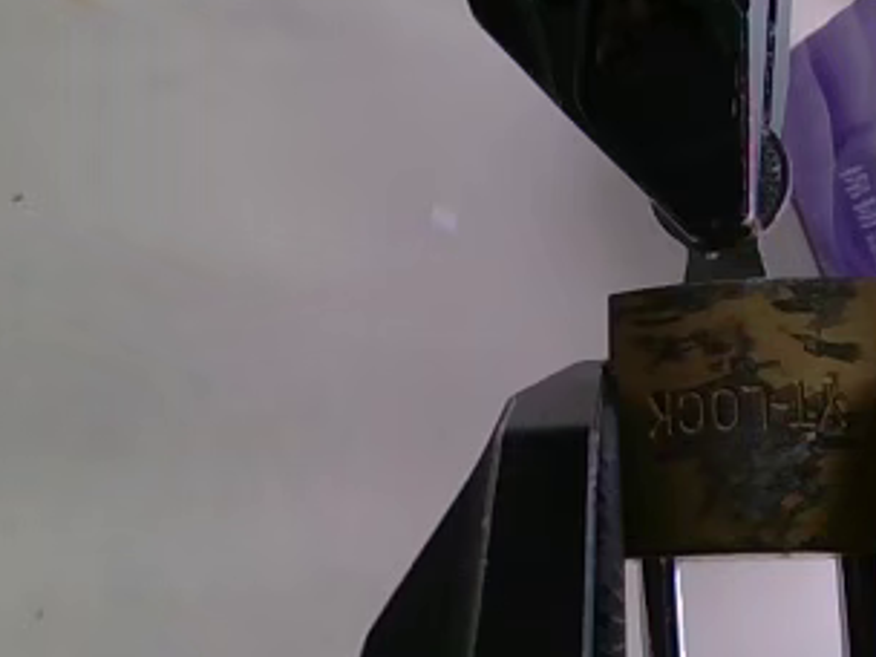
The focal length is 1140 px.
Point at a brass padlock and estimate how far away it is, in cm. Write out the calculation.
Position in the image: (750, 416)
Edge pixels: (749, 283), (749, 551)
Size in pixels = 551 − 283 = 268 px
Actual size ≈ 2.3 cm
Depth = focal length × actual size ÷ size in pixels = 1140 × 2.3 ÷ 268 = 9.8 cm
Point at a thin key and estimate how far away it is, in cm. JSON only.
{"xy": [724, 246], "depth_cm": 11.6}
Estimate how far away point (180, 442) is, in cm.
17.7
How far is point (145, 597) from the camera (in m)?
0.163
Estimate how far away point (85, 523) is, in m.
0.163
